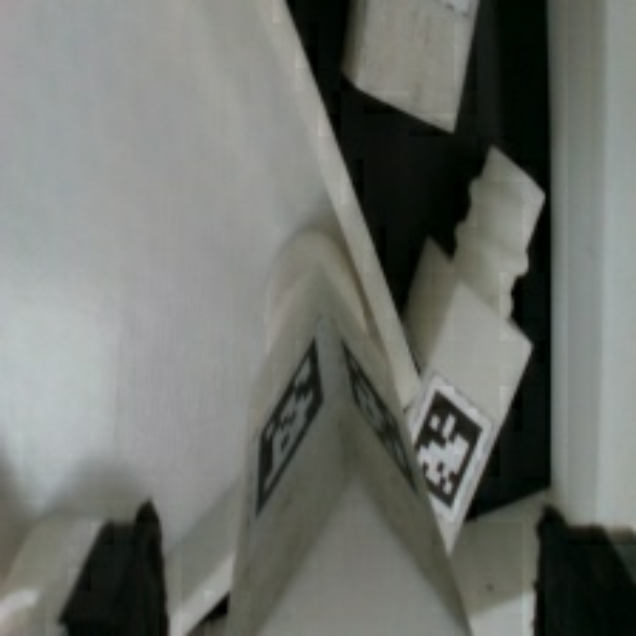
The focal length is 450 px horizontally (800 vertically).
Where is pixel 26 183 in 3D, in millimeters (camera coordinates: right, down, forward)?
(-96, -24, 146)

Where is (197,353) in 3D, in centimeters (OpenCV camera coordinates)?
(-4.6, 0.8, 16.5)

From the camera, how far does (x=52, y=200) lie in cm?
14.8

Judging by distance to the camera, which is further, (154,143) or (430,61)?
(154,143)

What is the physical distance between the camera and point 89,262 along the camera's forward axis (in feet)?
0.505

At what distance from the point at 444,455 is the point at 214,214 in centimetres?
9.2

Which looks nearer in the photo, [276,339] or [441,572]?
[441,572]

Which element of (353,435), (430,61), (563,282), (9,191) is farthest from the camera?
(563,282)

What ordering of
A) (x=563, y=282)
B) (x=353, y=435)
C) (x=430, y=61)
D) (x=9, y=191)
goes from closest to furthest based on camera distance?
(x=353, y=435), (x=430, y=61), (x=9, y=191), (x=563, y=282)

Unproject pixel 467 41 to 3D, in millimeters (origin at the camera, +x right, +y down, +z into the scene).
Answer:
(40, -43, 126)

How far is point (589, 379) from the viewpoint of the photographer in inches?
6.23

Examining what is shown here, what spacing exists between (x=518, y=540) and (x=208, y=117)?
15.2 centimetres

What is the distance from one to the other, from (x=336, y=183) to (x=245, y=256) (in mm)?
40

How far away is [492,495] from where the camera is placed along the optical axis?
0.637ft

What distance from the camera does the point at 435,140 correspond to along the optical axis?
16.1 cm

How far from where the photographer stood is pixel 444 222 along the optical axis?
168 millimetres

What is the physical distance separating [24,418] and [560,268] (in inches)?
7.84

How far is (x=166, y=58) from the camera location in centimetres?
14.4

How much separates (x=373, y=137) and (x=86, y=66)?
94 millimetres

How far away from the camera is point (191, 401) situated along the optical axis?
16.8 centimetres

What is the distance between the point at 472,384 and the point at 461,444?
1.3 cm

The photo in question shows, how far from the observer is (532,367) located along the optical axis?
0.604 ft

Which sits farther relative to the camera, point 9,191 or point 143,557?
point 9,191
